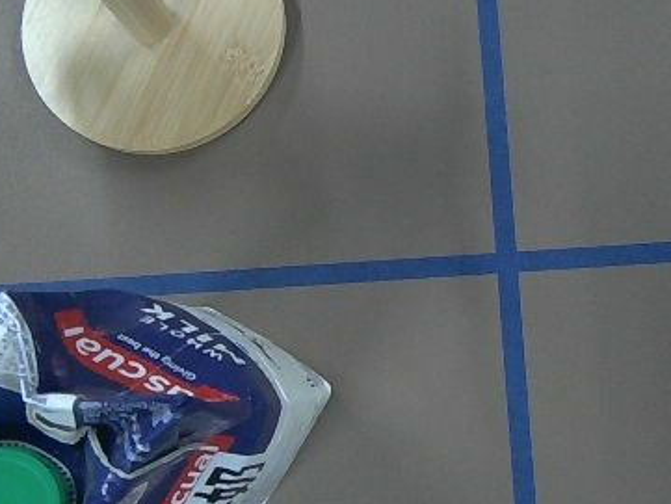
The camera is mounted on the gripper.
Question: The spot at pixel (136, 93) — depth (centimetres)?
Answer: That's 42.2 centimetres.

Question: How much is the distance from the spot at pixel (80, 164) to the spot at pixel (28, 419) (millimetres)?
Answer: ~229 millimetres

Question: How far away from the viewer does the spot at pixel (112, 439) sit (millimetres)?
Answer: I'd say 222 millimetres.

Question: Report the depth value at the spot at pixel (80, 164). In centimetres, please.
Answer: Looks like 43.3 centimetres.

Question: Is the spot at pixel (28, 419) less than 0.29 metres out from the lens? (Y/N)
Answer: Y

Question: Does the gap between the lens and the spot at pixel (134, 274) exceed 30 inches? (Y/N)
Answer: N

